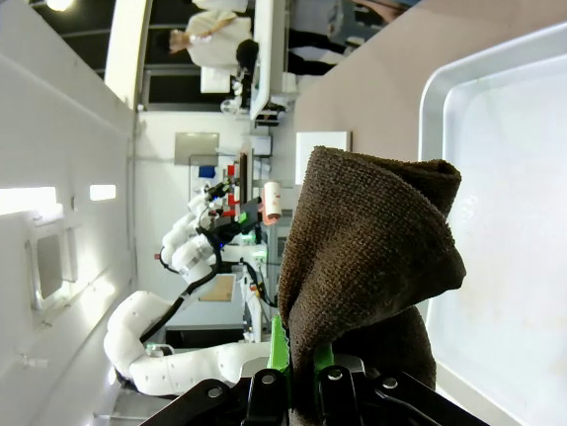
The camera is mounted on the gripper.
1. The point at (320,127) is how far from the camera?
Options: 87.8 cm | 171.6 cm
87.8 cm
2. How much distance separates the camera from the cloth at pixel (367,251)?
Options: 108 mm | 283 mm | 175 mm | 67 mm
108 mm
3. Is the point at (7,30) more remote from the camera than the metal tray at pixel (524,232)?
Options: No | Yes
Yes
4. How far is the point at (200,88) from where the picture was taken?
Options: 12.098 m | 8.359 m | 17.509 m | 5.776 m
5.776 m
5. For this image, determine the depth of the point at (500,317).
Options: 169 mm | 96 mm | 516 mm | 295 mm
295 mm
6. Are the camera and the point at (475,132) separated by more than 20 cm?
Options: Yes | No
Yes
